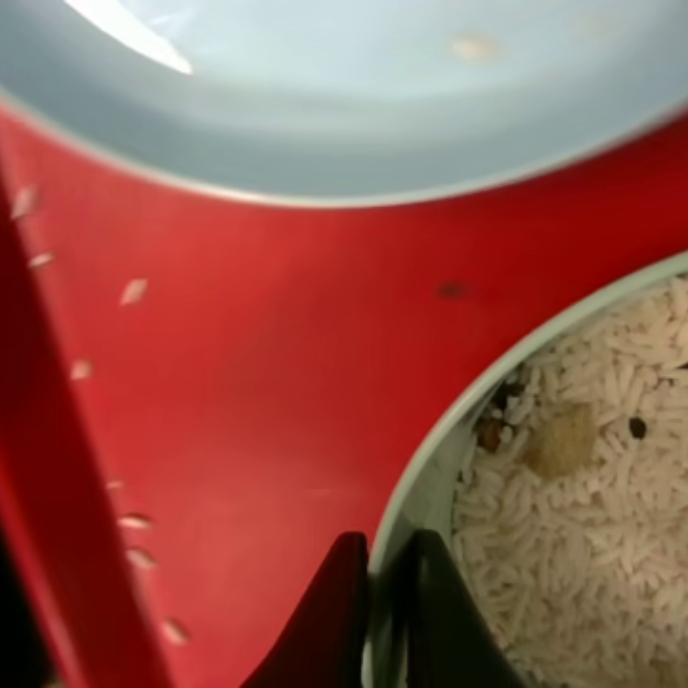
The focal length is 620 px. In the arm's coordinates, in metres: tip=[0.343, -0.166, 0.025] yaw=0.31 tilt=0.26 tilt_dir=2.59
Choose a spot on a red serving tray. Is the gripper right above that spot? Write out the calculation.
Red serving tray: at (322, 318)
Where the gripper would land: (415, 475)
Error right in the picture ≈ -0.019 m
Error up in the picture ≈ 0.031 m
Picture right, in the arm's axes = (cos(yaw), sin(yaw)) = (cos(0.31), sin(0.31)) = (0.952, 0.305)
Picture up, in the arm's axes = (-sin(yaw), cos(yaw)) = (-0.305, 0.952)
Move = error right * picture right + error up * picture up = -0.019 * (0.952, 0.305) + 0.031 * (-0.305, 0.952) = (-0.028, 0.024) m
New position = tip + move = (0.343, -0.166) + (-0.028, 0.024) = (0.315, -0.142) m
Length of the move = sqrt((-0.028)^2 + 0.024^2) = 0.037 m
Lined up (within 0.02 m)? 0.037 >= 0.02, so no
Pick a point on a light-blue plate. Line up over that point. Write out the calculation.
Light-blue plate: at (322, 104)
Where the gripper would land: (415, 475)
Error right in the picture ≈ -0.017 m
Error up in the picture ≈ 0.069 m
Picture right, in the arm's axes = (cos(yaw), sin(yaw)) = (cos(0.31), sin(0.31)) = (0.952, 0.305)
Picture up, in the arm's axes = (-sin(yaw), cos(yaw)) = (-0.305, 0.952)
Move = error right * picture right + error up * picture up = -0.017 * (0.952, 0.305) + 0.069 * (-0.305, 0.952) = (-0.037, 0.061) m
New position = tip + move = (0.343, -0.166) + (-0.037, 0.061) = (0.306, -0.105) m
Length of the move = sqrt((-0.037)^2 + 0.061^2) = 0.071 m
Lined up before the move (within 0.02 m)? 0.071 >= 0.02, so no
